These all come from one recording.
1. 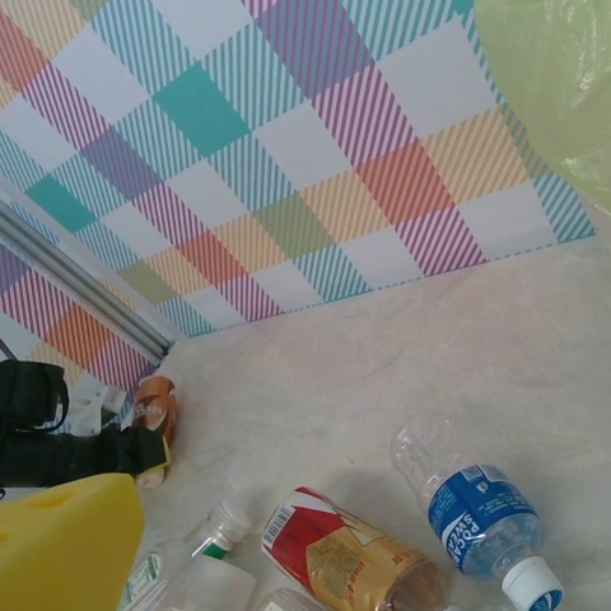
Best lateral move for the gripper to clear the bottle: left.
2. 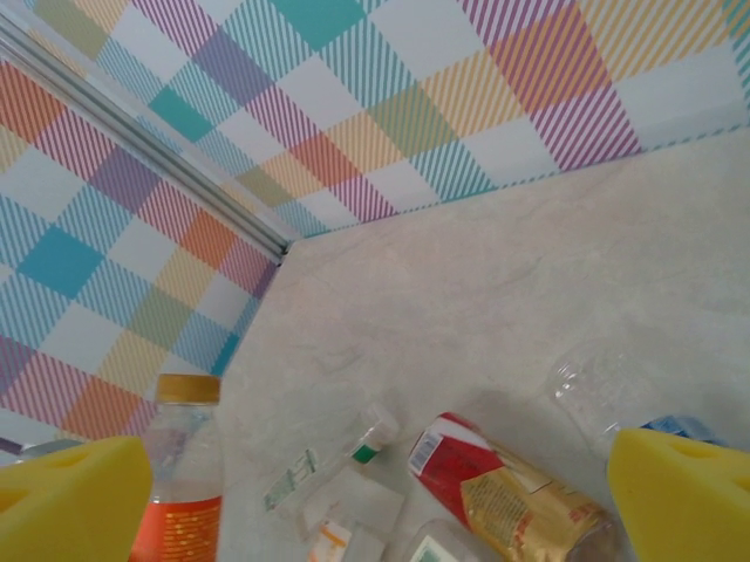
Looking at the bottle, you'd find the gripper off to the right in this shot.
